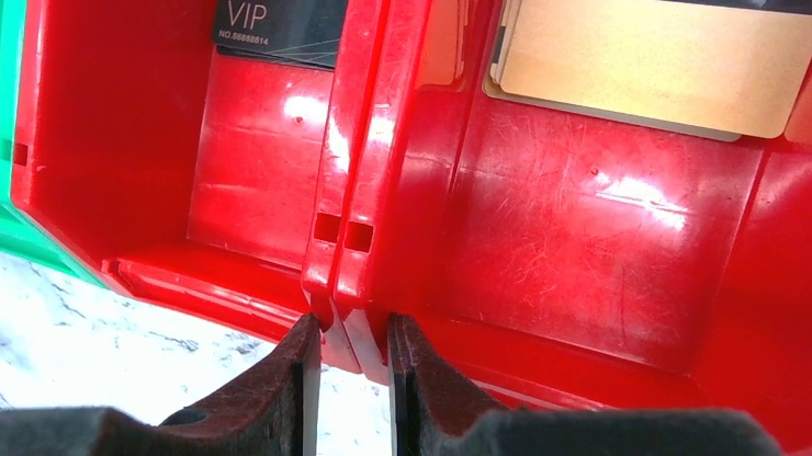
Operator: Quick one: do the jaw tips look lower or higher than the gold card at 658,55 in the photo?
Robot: lower
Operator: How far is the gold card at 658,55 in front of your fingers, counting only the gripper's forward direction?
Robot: approx. 7.0 centimetres
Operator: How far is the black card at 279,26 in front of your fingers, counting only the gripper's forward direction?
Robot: approx. 12.2 centimetres
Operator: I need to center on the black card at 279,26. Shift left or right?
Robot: left
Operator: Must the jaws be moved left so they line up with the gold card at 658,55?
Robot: no
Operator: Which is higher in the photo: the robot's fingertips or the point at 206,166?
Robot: the point at 206,166
